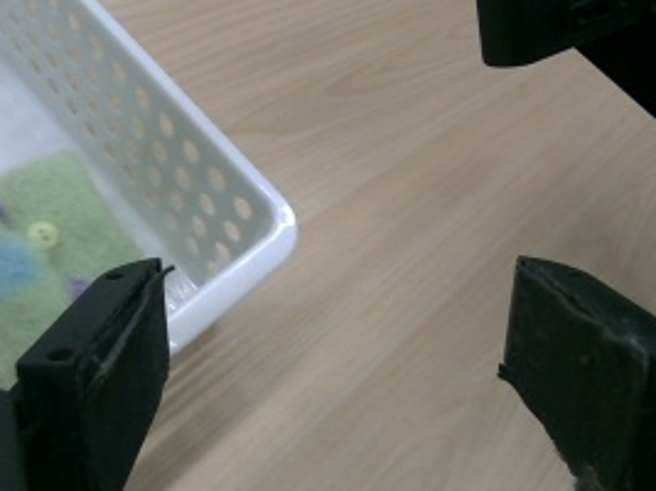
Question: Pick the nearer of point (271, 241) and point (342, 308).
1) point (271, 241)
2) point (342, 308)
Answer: 1)

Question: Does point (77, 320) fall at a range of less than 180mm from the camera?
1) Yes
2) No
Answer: 1)

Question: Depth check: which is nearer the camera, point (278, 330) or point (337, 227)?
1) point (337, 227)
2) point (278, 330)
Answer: 2)

